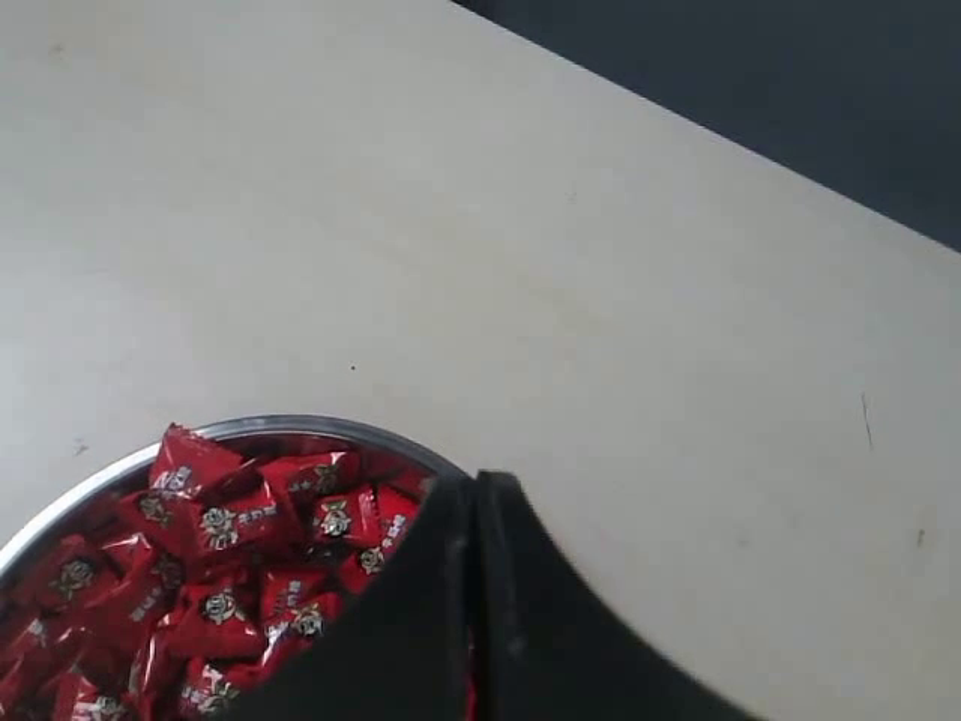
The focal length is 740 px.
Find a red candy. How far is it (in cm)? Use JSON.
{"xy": [346, 517], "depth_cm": 30.6}
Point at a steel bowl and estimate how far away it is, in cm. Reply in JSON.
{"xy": [259, 434], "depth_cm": 30.4}
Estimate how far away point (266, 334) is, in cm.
37.0
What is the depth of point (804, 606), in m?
0.319
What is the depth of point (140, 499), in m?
0.284
